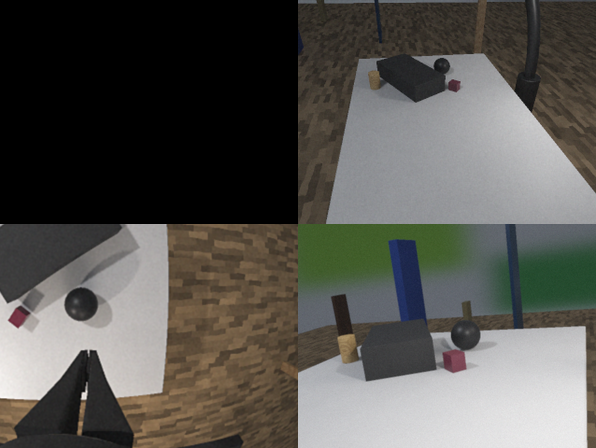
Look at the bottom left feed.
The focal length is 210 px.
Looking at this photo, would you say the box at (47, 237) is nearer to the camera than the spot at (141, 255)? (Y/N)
Y.

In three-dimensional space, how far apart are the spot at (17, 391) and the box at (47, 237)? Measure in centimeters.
37 cm.

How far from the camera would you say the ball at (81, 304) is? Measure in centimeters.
35 cm.

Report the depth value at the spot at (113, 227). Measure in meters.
0.32 m.

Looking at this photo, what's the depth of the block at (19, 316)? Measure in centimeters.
35 cm.

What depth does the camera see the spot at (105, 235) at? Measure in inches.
13 in.

